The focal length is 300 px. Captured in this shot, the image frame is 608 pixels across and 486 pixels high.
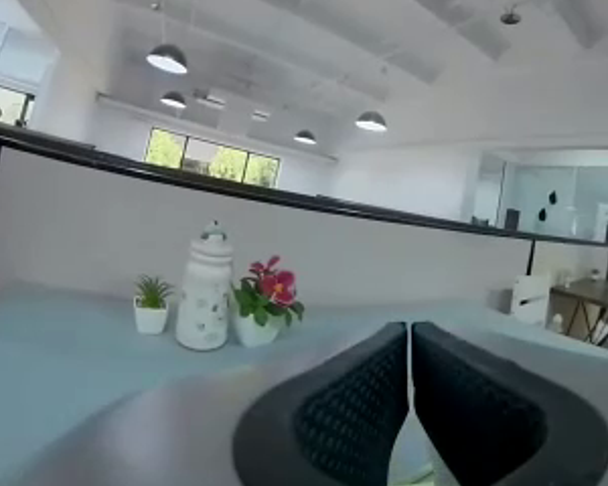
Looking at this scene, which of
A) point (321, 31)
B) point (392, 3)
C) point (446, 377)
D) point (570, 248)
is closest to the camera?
point (446, 377)

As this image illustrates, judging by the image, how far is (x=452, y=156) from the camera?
4483 mm

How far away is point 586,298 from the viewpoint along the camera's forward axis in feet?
3.861

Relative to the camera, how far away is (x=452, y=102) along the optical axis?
4.340 meters

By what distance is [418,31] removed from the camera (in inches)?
134.89

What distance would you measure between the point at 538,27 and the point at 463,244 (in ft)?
12.214

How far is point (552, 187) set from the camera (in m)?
3.898

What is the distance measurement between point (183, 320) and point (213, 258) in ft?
0.355

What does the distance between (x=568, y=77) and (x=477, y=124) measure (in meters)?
1.578

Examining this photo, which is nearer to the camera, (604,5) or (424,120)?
(604,5)

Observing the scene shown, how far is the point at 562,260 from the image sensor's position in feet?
4.396

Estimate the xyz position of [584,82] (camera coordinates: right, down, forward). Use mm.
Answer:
(3473, -1956, 2396)

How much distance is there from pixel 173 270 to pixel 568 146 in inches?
169.68

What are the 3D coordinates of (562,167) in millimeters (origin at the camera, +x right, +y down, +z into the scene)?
(4195, -1107, 3715)

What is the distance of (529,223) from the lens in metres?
4.297

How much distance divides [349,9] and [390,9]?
1.928ft

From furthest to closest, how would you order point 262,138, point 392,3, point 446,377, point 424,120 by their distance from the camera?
point 262,138 > point 424,120 > point 392,3 > point 446,377

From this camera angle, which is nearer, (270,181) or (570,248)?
(570,248)

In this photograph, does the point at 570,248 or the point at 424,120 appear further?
the point at 424,120

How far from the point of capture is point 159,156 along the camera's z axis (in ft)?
17.935

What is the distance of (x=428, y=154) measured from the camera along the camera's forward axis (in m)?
4.863

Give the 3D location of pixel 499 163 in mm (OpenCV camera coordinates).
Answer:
(3428, -1345, 4518)

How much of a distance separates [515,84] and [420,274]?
4.320 m
